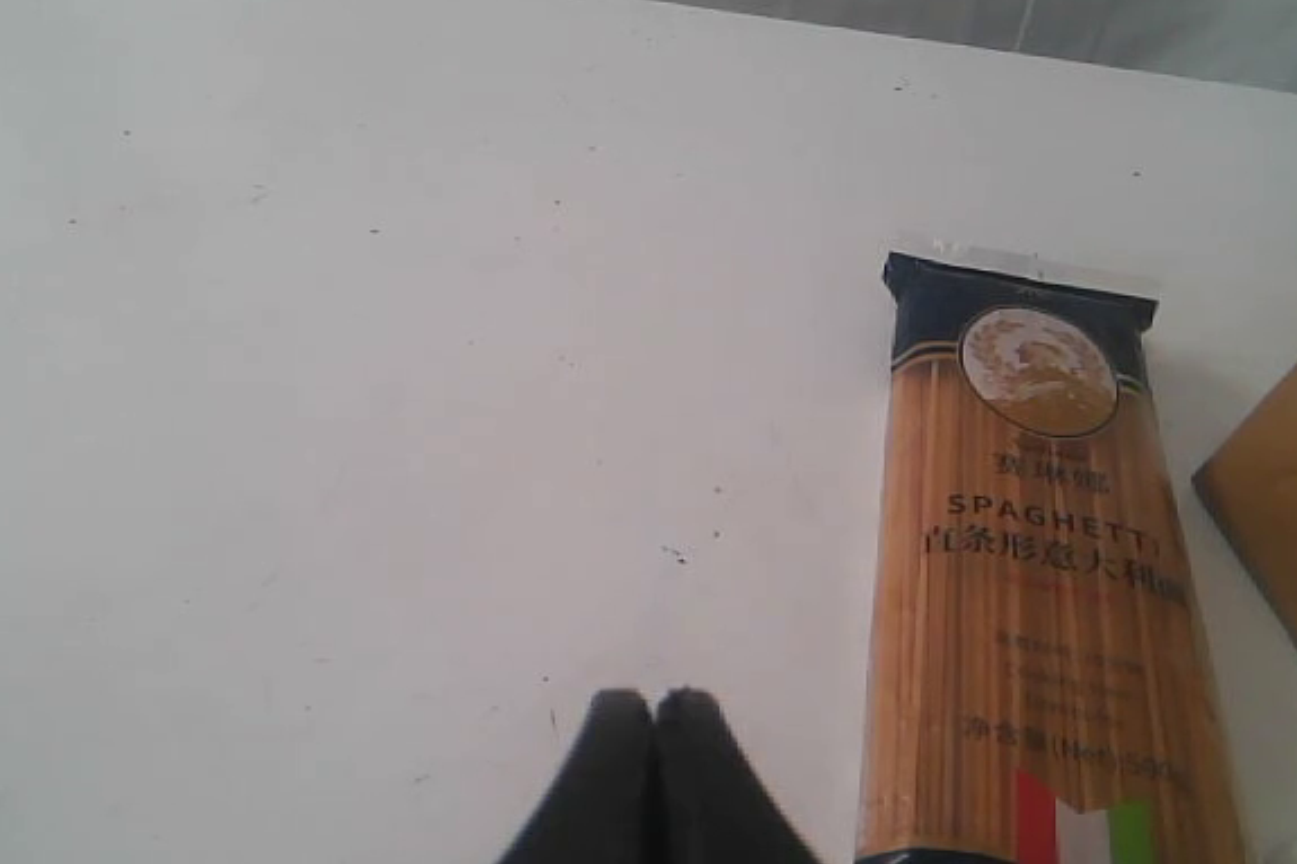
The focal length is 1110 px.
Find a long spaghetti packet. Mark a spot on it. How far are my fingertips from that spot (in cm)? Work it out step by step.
Where the fingertips would meet: pixel (653, 771), depth ≈ 12.0 cm
Long spaghetti packet: pixel (1050, 842), depth ≈ 24.2 cm
Ahead = object depth − fingertip depth = 24.2 − 12.0 = 12.2 cm
Right of the fingertips ≈ 8.7 cm
Down from the fingertips ≈ 4.7 cm
Straight-line distance = √(ahead² + right² + down²) = √(12.2² + 8.7² + 4.7²) = 15.7 cm
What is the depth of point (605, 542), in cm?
33.4
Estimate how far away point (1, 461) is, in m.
0.341
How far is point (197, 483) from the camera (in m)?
0.340
